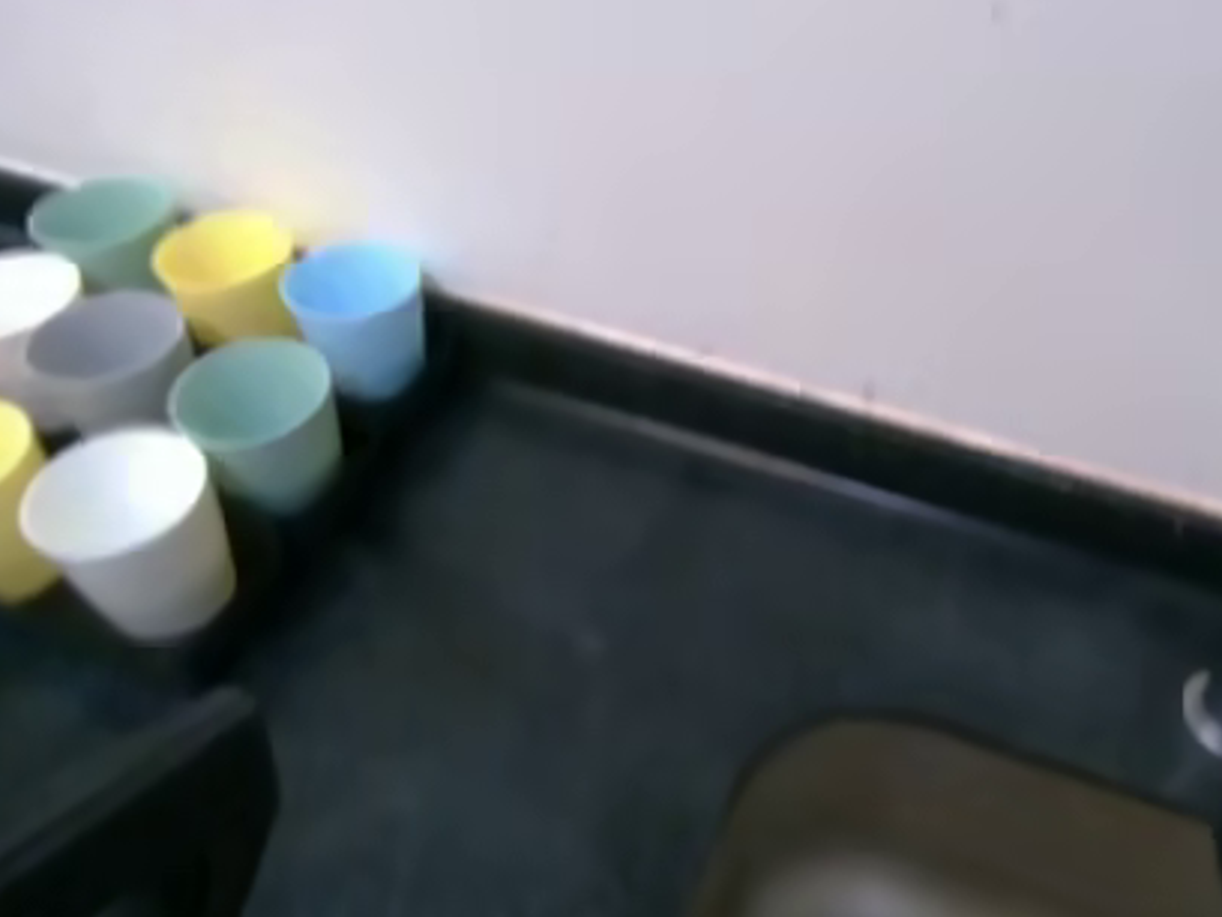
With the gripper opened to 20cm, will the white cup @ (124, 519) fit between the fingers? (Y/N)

Y

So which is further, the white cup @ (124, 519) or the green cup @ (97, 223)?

Checking the white cup @ (124, 519) against the green cup @ (97, 223), the farther from the camera turns out to be the green cup.

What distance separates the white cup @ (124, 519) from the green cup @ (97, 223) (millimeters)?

A straight line from the white cup @ (124, 519) to the green cup @ (97, 223) would be 262mm long.

